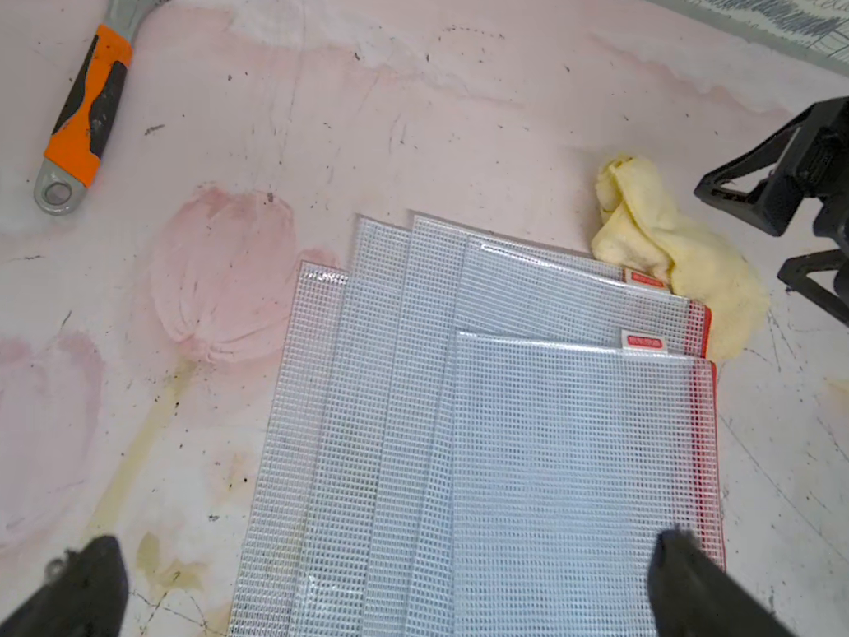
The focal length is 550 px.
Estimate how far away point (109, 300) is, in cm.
30.9
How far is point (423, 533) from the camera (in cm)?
31.5
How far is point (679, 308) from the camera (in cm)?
41.7
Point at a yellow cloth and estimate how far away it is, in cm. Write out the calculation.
Location: (648, 237)
Edges: (596, 182), (748, 338)
Span in the image = sqrt((748 - 596)^2 + (338 - 182)^2) = 218 px
Actual span ≈ 15.2 cm
Depth = focal length * actual span / span in the image = 550 * 15.2 / 218 = 38.3 cm
